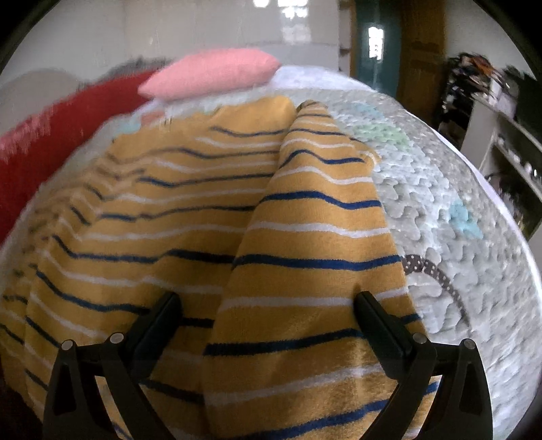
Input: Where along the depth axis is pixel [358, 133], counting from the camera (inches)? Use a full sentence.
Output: Pixel [358, 133] appears at a camera distance of 9.0 in.
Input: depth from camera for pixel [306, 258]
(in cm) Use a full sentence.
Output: Pixel [306, 258] sits 10.0 cm from the camera.
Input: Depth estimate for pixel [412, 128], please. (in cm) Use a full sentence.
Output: The estimated depth of pixel [412, 128] from the camera is 23.5 cm.
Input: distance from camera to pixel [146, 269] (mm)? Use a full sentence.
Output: The distance from the camera to pixel [146, 269] is 119 mm.
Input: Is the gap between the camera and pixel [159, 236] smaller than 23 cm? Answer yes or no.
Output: yes
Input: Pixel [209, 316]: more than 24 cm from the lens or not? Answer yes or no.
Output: no
